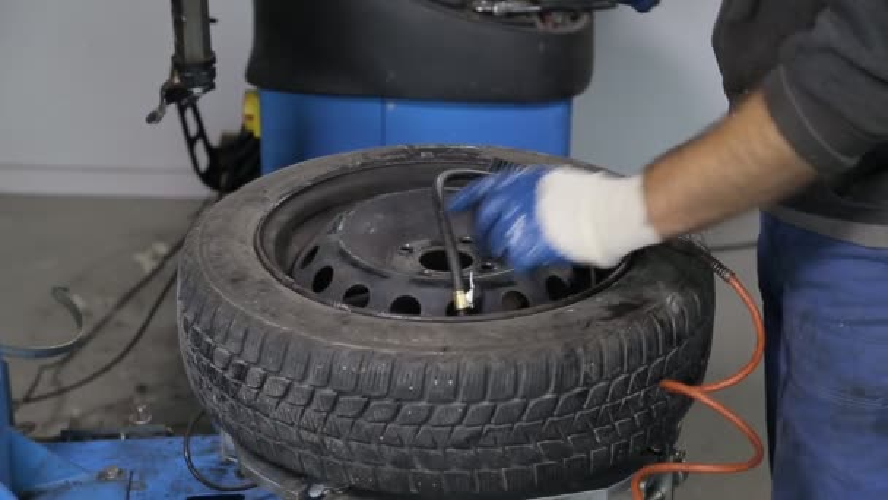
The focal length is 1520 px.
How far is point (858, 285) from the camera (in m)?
1.59
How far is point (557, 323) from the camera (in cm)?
151.6
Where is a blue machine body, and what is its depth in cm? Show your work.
Location: (402, 125)
Opposite edges: (262, 127), (568, 125)
Span in the image = sqrt((568 - 262)^2 + (127 - 125)^2) = 306 px
Physical span ≈ 47.7 cm
Depth = focal length * physical span / span in the image = 1520 * 47.7 / 306 = 236.9 cm
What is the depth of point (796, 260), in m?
1.66
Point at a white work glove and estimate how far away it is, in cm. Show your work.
Location: (558, 217)
Opposite edges: (450, 208), (649, 222)
Span in the image = sqrt((649 - 450)^2 + (222 - 208)^2) = 199 px
Physical span ≈ 21.1 cm
Depth = focal length * physical span / span in the image = 1520 * 21.1 / 199 = 161.2 cm
